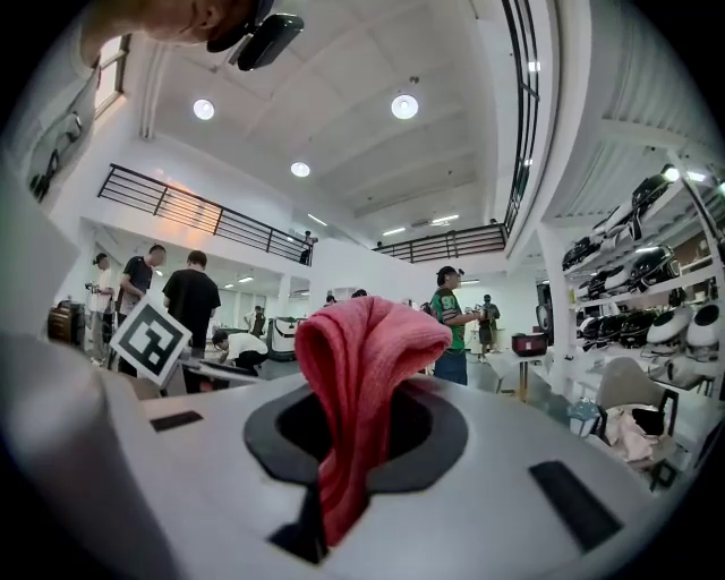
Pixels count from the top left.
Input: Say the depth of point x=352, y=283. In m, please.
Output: 4.294 m
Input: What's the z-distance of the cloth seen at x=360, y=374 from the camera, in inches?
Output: 3.0 in
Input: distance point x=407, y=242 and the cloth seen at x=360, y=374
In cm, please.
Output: 568.3 cm
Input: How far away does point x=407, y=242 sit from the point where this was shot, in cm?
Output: 538.8 cm
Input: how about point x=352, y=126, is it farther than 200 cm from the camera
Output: yes
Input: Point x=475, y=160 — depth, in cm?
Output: 390.4 cm
